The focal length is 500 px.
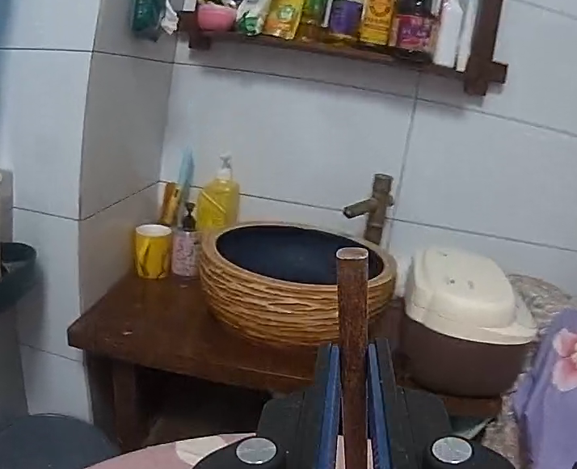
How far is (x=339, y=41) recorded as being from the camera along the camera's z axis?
1.016 meters

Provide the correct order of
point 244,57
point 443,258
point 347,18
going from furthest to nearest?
point 244,57, point 347,18, point 443,258

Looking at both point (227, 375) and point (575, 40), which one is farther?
point (575, 40)

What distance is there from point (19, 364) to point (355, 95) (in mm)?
977

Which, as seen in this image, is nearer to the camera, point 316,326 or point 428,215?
point 316,326

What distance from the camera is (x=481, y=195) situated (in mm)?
1148

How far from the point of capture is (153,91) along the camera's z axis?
42.04 inches

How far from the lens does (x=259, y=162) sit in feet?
3.899

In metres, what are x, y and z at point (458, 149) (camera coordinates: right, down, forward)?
(0.404, -0.203, 1.126)

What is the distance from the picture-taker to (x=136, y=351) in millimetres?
823

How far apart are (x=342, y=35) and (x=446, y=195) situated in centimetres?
45.8

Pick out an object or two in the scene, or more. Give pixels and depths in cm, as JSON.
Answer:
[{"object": "brown wooden chopstick", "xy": [352, 324], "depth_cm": 12.0}]

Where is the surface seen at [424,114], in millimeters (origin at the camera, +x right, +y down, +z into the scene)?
(317, -284, 1114)

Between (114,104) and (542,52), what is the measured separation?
3.208ft

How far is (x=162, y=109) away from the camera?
114.7 cm

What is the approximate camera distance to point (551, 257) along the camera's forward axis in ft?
3.831

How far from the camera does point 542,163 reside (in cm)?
110.7

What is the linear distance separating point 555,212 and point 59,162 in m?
1.140
